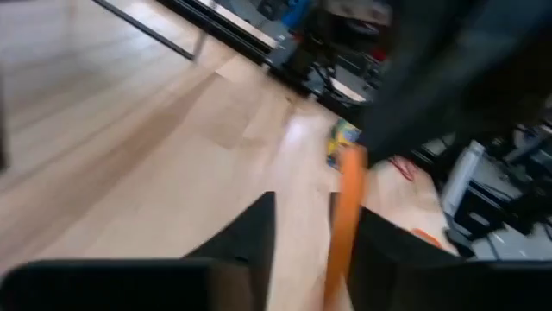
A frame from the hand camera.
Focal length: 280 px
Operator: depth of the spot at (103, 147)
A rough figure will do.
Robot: 26 centimeters
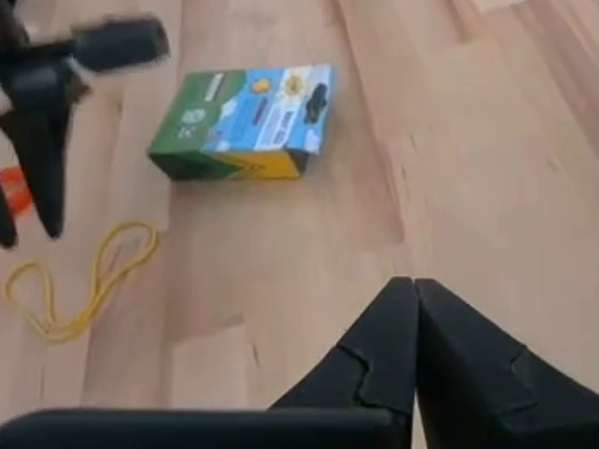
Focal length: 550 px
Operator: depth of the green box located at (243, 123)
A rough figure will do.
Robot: 35 centimeters
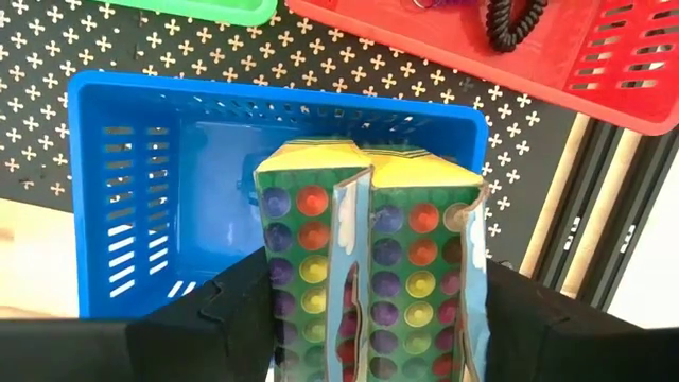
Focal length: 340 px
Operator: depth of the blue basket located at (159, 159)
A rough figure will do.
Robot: 16 centimeters
